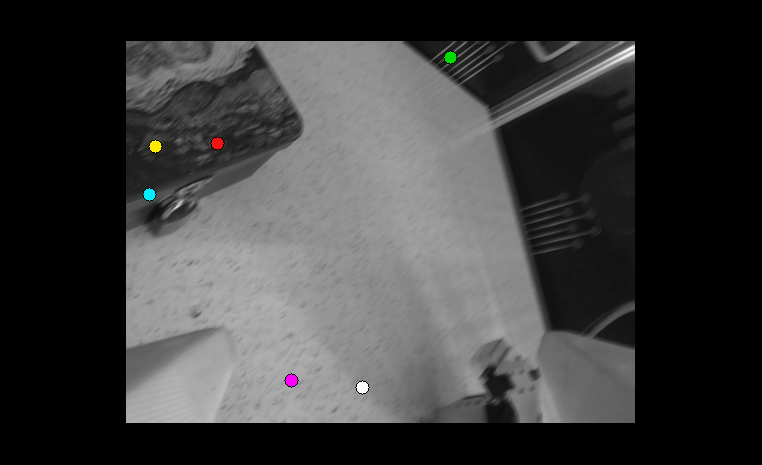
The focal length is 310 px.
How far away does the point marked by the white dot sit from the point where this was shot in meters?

0.282

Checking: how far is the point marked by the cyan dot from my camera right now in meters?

0.140

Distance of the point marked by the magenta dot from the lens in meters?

0.238

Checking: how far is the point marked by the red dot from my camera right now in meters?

0.169

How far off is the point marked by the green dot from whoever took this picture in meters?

0.608

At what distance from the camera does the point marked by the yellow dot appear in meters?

0.146

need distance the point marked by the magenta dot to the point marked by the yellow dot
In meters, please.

0.184

